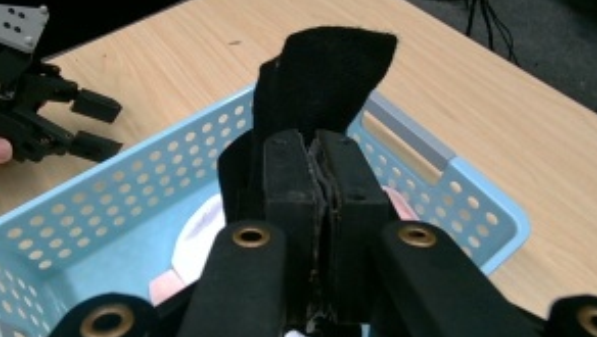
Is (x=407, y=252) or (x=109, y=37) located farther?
(x=109, y=37)

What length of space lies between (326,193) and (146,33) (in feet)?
1.638

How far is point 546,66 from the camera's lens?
1.432 metres

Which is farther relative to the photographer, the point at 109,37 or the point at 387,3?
the point at 387,3

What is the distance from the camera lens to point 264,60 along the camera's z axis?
0.493 m

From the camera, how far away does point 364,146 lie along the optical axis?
0.376 m

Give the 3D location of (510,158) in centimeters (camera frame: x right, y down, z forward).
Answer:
(19.3, -1.0, 42.0)

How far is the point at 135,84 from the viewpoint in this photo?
46.6cm

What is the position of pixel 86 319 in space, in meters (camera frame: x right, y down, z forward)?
(-0.028, 0.020, 0.057)

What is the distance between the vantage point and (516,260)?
0.360 m

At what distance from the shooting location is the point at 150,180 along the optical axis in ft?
1.104

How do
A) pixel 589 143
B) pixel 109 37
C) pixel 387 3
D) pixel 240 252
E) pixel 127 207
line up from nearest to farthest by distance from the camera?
1. pixel 240 252
2. pixel 127 207
3. pixel 589 143
4. pixel 109 37
5. pixel 387 3

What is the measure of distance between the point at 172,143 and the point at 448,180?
0.658 ft

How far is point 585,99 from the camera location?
1.349 metres

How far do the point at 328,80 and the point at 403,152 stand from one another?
0.313m

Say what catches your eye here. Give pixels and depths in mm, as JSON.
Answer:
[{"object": "basket", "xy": [88, 201], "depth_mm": 309}, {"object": "black cloth", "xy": [326, 72], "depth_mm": 121}]

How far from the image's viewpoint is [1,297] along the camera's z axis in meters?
0.257

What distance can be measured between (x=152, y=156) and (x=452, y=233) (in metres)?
0.229
